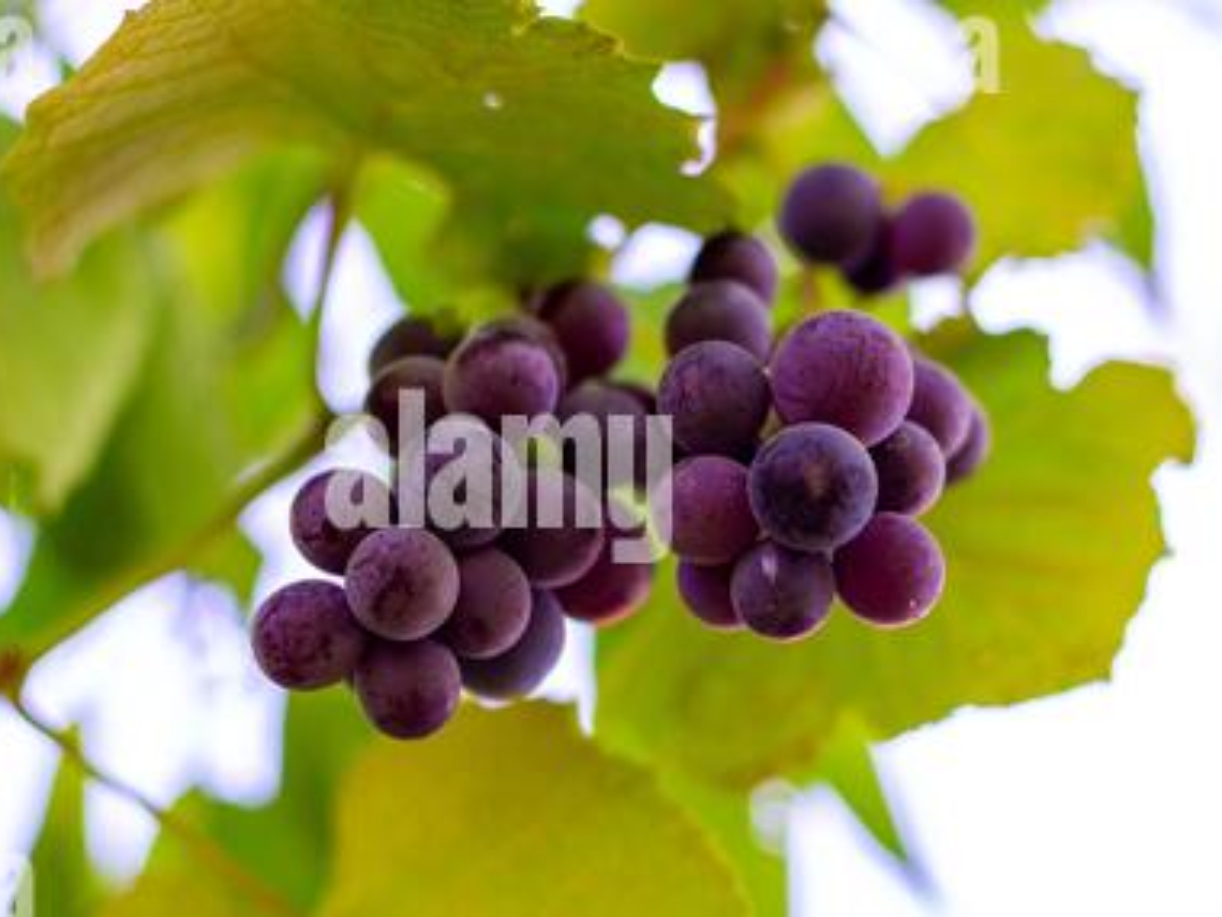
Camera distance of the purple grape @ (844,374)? Roughly 37.0 centimetres.
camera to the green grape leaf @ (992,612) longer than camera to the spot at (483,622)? Yes.
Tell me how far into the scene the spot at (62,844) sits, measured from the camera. Roughly 55.9 centimetres.
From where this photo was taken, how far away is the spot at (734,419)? Roughly 37.8 centimetres.
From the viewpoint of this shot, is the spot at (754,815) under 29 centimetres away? No.
